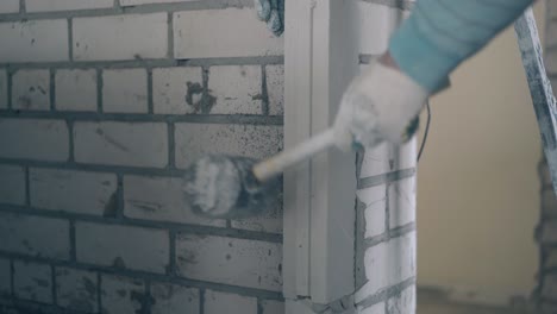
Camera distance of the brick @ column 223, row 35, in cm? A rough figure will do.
I'd say 214 centimetres.
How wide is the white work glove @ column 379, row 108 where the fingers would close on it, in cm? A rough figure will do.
About 12 centimetres across.
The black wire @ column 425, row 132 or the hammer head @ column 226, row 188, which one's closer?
The hammer head, by the look of it.
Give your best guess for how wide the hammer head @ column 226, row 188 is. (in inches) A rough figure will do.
That'd be about 4 inches.
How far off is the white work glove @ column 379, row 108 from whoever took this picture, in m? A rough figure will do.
That's 1.70 metres.
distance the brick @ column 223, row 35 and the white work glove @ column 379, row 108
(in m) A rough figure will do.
approx 0.54 metres
